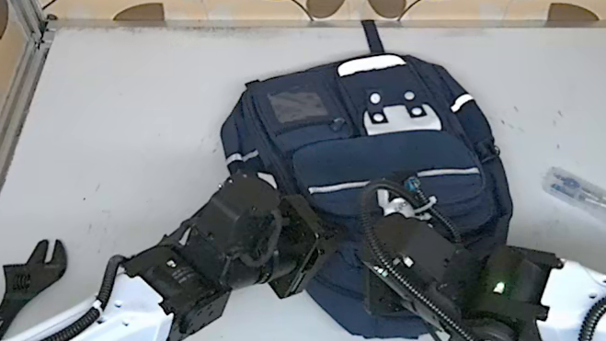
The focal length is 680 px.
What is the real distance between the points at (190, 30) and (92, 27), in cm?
18.2
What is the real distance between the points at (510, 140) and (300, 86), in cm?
34.5
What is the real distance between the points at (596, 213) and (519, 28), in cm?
38.8
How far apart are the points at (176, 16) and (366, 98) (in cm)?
44.6
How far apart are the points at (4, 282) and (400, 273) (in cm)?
60.8
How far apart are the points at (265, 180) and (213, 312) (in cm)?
13.1
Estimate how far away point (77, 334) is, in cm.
51.5
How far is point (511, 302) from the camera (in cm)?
55.0
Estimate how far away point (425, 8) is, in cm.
124.4
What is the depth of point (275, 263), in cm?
69.6
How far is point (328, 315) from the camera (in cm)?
85.1
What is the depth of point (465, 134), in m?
1.001
